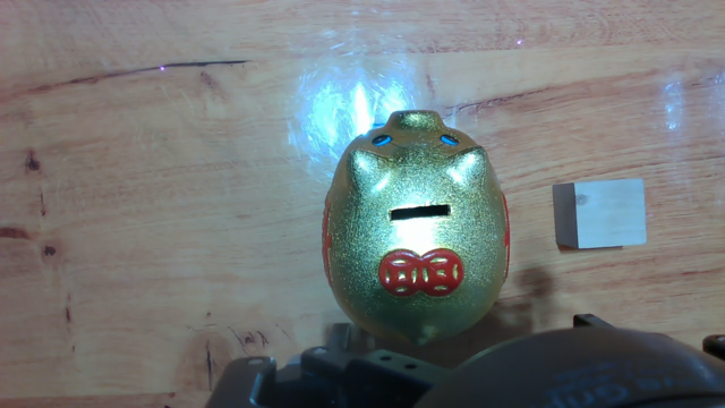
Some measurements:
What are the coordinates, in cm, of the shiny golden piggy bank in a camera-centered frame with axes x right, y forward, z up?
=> [2.8, 30.7, -0.9]
